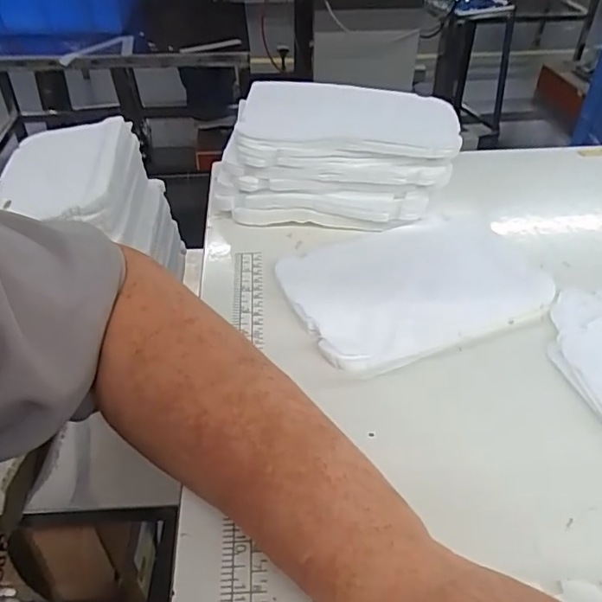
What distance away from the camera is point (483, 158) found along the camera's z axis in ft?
2.046

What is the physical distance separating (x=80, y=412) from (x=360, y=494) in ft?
0.589

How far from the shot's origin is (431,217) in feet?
1.591

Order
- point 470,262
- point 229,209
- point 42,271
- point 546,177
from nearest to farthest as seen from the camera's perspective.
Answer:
point 42,271
point 470,262
point 229,209
point 546,177

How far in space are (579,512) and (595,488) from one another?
2.0 cm

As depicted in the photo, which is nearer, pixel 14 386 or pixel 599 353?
pixel 14 386

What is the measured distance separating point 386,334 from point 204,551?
0.604 feet

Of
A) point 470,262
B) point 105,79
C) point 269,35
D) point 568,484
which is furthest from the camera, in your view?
point 269,35

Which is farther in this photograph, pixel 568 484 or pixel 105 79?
pixel 105 79

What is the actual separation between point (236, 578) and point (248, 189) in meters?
0.316

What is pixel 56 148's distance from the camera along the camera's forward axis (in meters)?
0.661

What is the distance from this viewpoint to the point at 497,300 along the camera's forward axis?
16.33 inches

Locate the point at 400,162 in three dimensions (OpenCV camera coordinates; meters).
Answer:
(0.083, -0.116, 0.460)

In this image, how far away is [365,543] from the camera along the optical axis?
23.3cm

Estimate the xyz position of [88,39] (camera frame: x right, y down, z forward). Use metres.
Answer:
(-0.508, -0.626, 1.316)

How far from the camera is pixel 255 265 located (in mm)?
454

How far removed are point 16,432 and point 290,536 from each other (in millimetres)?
156

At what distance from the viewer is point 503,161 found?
629mm

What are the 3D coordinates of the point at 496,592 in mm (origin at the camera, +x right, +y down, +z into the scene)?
(79, 118, 222)

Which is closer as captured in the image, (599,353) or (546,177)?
(599,353)

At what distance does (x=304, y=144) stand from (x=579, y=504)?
12.75 inches

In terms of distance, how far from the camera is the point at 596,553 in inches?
11.13

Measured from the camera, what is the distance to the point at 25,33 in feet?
4.221
